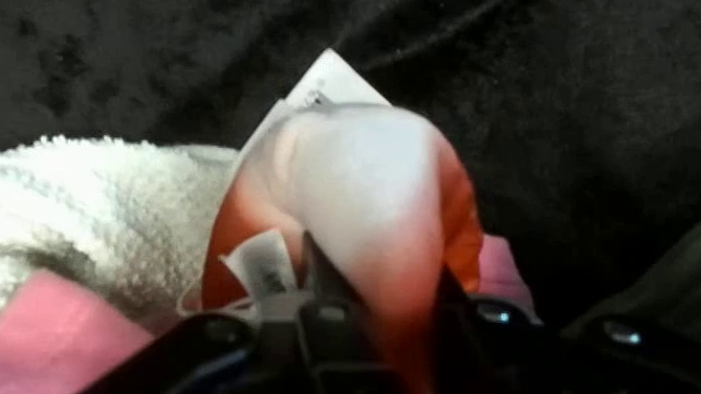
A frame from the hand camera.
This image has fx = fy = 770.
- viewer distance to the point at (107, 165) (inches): 7.8
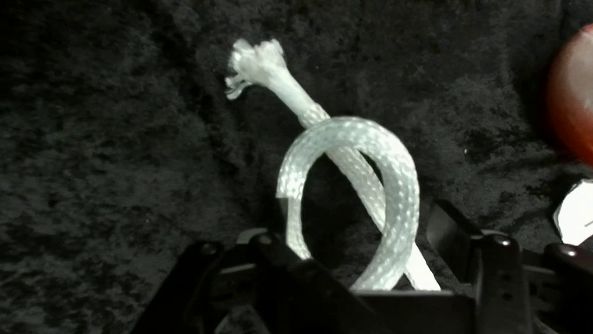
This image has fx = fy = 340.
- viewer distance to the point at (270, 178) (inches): 6.9
